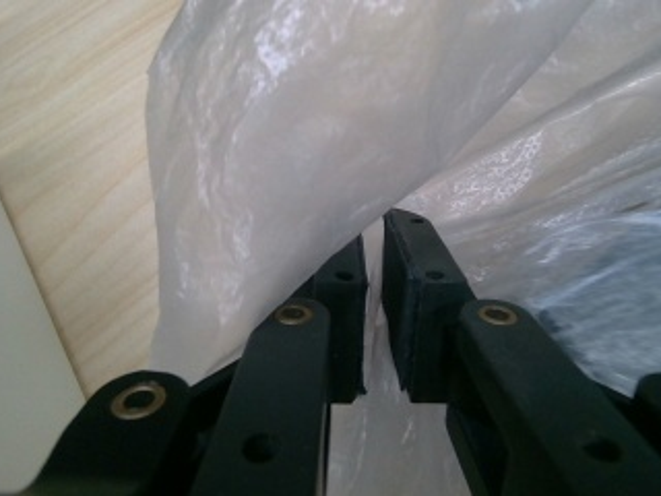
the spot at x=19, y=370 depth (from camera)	4.6 inches
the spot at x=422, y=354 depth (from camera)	3.1 inches
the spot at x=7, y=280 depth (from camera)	5.3 inches
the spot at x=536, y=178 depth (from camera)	5.0 inches
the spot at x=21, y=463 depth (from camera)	3.9 inches
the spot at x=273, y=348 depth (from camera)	2.7 inches
